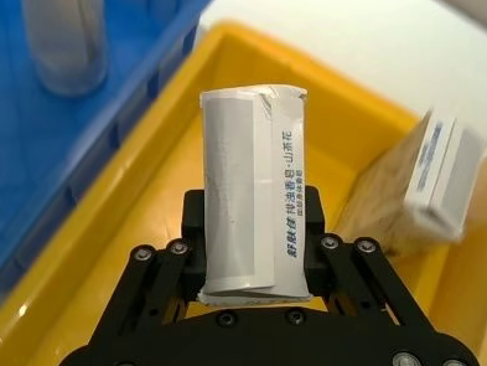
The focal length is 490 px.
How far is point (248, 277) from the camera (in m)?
0.150
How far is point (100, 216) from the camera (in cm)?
24.1
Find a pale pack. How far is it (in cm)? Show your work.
Location: (253, 175)
Endpoints: (205, 194), (304, 193)
Span in the image = √((304 - 205)² + (194 - 193)²) = 99 px
Physical span ≈ 3.2 cm
Distance from the camera = focal length × physical span / span in the image = 490 × 3.2 / 99 = 15.8 cm
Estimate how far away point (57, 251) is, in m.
0.219
